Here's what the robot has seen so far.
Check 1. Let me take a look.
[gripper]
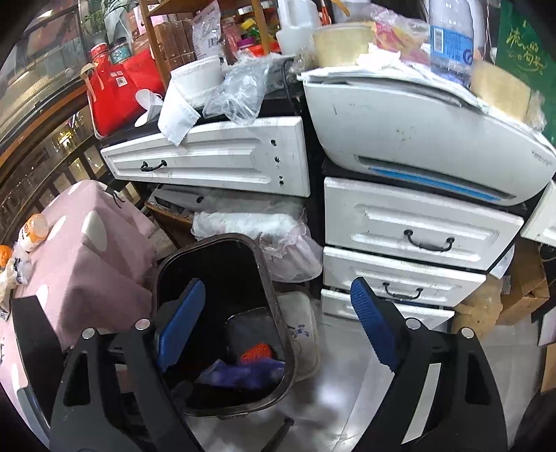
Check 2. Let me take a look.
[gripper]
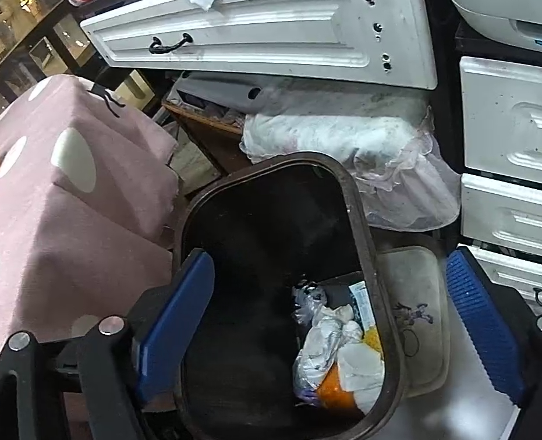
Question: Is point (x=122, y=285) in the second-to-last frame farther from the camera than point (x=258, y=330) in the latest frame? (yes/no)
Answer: No.

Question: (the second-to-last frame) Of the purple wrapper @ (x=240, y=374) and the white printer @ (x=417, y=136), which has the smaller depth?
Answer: The white printer.

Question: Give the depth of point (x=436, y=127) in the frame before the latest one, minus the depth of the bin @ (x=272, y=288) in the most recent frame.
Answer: -40.9 cm.

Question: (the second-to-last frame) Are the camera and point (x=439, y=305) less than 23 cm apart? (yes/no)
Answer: No.

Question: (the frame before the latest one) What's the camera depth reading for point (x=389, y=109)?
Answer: Approximately 19.1 cm.

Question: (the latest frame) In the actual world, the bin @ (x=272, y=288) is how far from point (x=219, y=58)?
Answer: Approximately 36.7 cm.

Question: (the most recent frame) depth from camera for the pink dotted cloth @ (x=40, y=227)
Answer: Approximately 24.7 cm.

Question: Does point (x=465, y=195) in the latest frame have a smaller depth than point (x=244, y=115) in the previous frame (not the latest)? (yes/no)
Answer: No.

